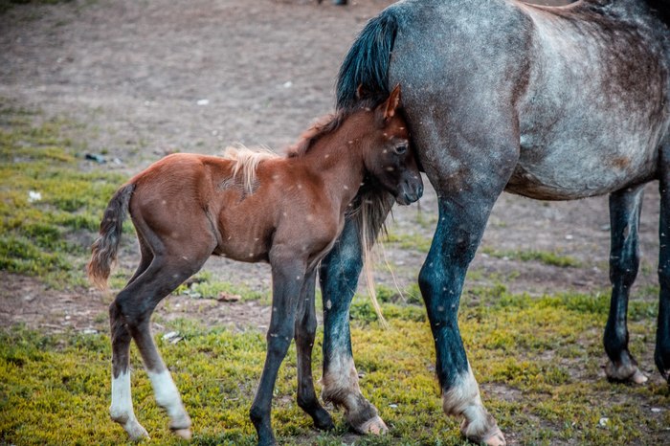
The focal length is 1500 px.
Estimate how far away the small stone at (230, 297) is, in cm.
1355.5
